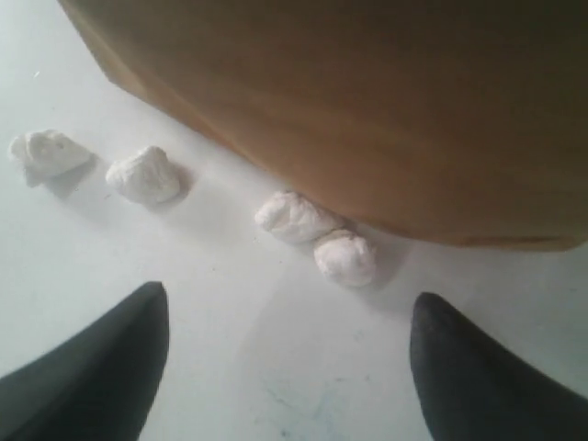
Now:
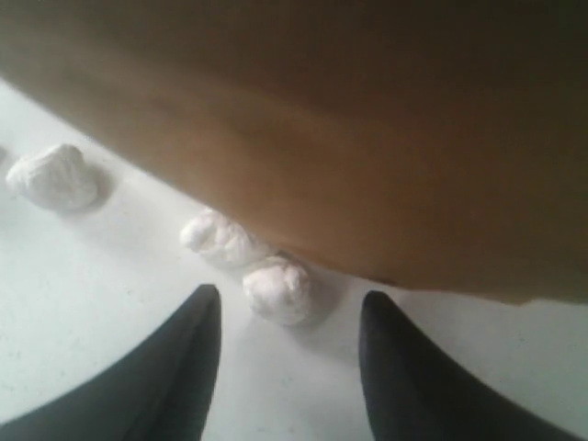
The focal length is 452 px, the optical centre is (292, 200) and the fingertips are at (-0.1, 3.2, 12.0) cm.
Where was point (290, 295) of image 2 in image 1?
[361, 258]
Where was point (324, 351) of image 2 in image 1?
[391, 307]
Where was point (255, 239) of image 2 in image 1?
[324, 214]
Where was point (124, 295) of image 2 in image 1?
[209, 271]
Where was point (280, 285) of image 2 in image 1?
[351, 251]
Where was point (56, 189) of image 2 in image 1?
[148, 185]
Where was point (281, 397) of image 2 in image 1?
[355, 349]
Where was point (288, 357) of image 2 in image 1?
[359, 314]
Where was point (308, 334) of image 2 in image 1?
[376, 293]
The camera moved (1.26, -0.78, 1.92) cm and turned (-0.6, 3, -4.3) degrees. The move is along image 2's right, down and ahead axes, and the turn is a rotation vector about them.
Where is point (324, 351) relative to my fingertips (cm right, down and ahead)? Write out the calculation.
Match in image 1: (391, 307)
Lens distortion: small
With the camera's turn undone = (391, 307) rotated by (0.6, -3, 4.3) degrees = (358, 307)
Disparity in y = 307 − 351 = -44 px
Pixels from centre = 307 − 200 = 107 px
Depth = (focal length × move down − pixels from centre × move ahead) ÷ disparity = (452 × (-0.78) − 107 × 1.92) ÷ (-44) = (-352.56 − 205.44) ÷ (-44) = -558 ÷ (-44) = 12.7 cm
Right of the camera = (x − centre x) × depth ÷ focal length = (324 − 292) × 12.7 ÷ 452 = 0.9 cm
Down from the camera = (y − centre y) × depth ÷ focal length = (351 − 200) × 12.7 ÷ 452 = 4.2 cm
From the fingertips = (right, down, depth) − fingertips = (0.9, 4.2, 12.7) − (-0.1, 3.2, 12.0) = (1.0, 1.0, 0.7) cm
Would the fingertips close on that exact spot? maybe
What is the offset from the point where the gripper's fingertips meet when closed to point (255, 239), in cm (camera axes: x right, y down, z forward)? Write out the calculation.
Match in image 1: (324, 214)
Lens distortion: small
With the camera's turn undone = (324, 214) rotated by (0.6, -3, 4.3) degrees = (299, 211)
Disparity in x = 299 − 255 = 44 px
Pixels from centre = 299 − 292 = 7 px
Depth = (focal length × move right − pixels from centre × move ahead) ÷ disparity = (452 × 1.26 − 7 × 1.92) ÷ 44 = (569.52 − 13.44) ÷ 44 = 556.08 ÷ 44 = 12.6 cm
Right of the camera = (x − centre x) × depth ÷ focal length = (255 − 292) × 12.6 ÷ 452 = -1.0 cm
Down from the camera = (y − centre y) × depth ÷ focal length = (239 − 200) × 12.6 ÷ 452 = 1.1 cm
From the fingertips = (right, down, depth) − fingertips = (-1.0, 1.1, 12.6) − (-0.1, 3.2, 12.0) = (-0.9, -2.1, 0.6) cm
Would the fingertips close on that exact spot? maybe
